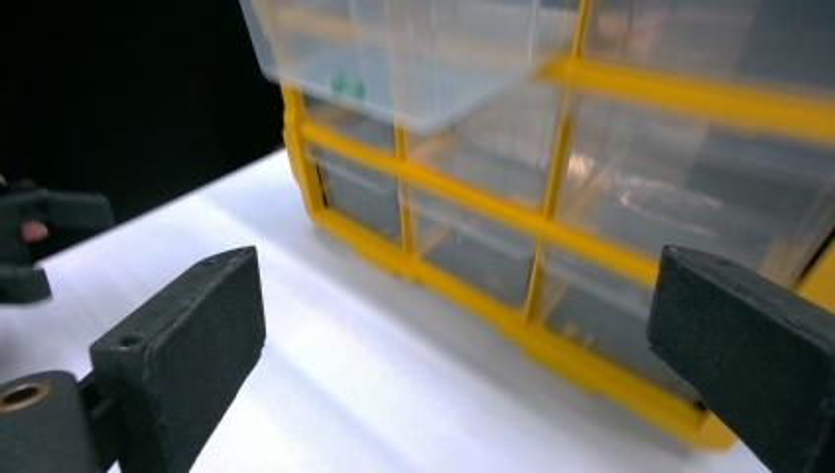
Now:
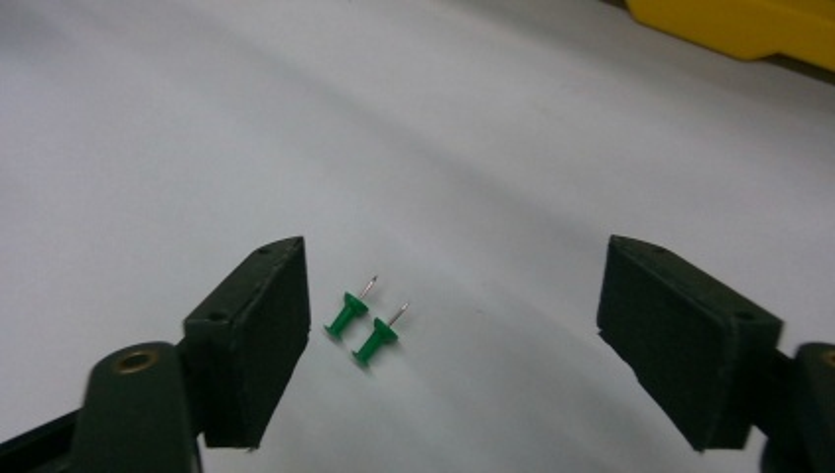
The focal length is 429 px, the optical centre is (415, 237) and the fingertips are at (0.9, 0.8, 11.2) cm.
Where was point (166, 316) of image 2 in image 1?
out of view
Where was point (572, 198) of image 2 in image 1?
out of view
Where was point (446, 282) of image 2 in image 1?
out of view
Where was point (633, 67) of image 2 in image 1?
[524, 394]
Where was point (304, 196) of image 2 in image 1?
out of view
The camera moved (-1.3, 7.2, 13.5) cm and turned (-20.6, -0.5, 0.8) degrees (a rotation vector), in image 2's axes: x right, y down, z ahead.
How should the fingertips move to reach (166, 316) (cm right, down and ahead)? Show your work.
Same point in image 1: out of view, so can't triangulate
Depth by eye ≈ 13.5 cm
Right of the camera = (x − centre x) × depth / focal length = (166 − 415) × 13.5 / 429 = -7.8 cm
Down from the camera = (y − centre y) × depth / focal length = (316 − 237) × 13.5 / 429 = 2.5 cm
From the fingertips = (right, down, depth) − fingertips = (-7.8, 2.5, 13.5) − (0.9, 0.8, 11.2) = (-8.7, 1.7, 2.3) cm
Between the fingers? no
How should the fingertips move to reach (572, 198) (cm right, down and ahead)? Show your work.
Same point in image 1: out of view, so can't triangulate
Depth by eye ≈ 14.8 cm
Right of the camera = (x − centre x) × depth / focal length = (572 − 415) × 14.8 / 429 = 5.4 cm
Down from the camera = (y − centre y) × depth / focal length = (198 − 237) × 14.8 / 429 = -1.3 cm
From the fingertips = (right, down, depth) − fingertips = (5.4, -1.3, 14.8) − (0.9, 0.8, 11.2) = (4.5, -2.1, 3.6) cm
Between the fingers? no
